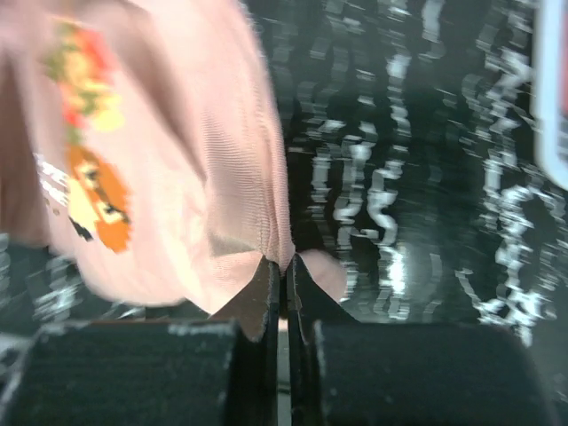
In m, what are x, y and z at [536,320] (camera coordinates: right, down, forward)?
(0.259, 0.108, 0.357)

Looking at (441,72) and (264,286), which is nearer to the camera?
(264,286)

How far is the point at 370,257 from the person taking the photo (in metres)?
0.405

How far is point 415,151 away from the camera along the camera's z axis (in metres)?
0.400

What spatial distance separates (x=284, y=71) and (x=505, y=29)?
25.7 cm

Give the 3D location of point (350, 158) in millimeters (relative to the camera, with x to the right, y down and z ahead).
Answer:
(75, -70, 419)

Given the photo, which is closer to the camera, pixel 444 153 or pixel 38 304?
pixel 444 153

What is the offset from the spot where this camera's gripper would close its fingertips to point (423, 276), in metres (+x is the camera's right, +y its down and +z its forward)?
(0.155, 0.048, 0.240)

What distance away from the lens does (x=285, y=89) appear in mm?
447

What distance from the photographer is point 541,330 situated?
0.355 metres

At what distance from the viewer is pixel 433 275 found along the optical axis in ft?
1.267

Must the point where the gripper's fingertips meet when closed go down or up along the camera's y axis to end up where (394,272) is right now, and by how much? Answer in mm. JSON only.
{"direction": "down", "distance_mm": 44}

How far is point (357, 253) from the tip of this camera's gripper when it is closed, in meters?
0.274

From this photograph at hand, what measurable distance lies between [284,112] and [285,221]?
33.3 cm

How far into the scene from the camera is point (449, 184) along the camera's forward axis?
38.8 cm

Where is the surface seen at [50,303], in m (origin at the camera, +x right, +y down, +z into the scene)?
(-0.362, 0.131, 0.523)

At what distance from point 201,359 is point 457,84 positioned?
445 millimetres

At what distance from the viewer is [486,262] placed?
1.223 feet

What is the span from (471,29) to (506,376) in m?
0.469

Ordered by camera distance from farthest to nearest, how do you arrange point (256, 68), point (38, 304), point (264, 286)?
point (38, 304), point (256, 68), point (264, 286)

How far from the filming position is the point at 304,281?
0.363 ft

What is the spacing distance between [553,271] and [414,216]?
14.7cm

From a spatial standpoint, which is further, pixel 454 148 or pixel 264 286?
pixel 454 148

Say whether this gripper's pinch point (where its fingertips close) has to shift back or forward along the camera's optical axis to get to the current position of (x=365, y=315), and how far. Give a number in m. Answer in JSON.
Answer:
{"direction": "forward", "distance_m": 0.253}

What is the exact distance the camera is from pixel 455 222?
1.260 feet

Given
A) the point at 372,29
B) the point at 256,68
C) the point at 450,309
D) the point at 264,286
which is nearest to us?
the point at 264,286

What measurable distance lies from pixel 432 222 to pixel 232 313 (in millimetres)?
352
